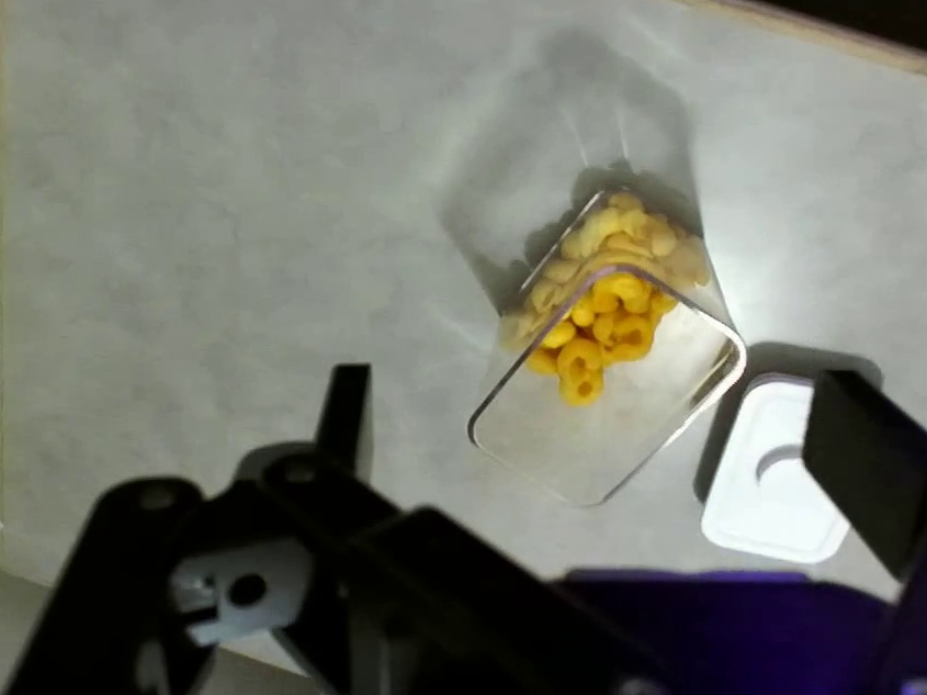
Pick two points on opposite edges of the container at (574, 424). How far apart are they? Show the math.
Physical size ≈ 20.9 cm
Opposite edges: (531, 478), (695, 236)
Size in pixels = √((695 − 531)² + (478 − 236)²) = 292 px
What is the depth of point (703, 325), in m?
0.602
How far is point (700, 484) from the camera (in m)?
0.670
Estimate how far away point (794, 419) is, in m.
0.611
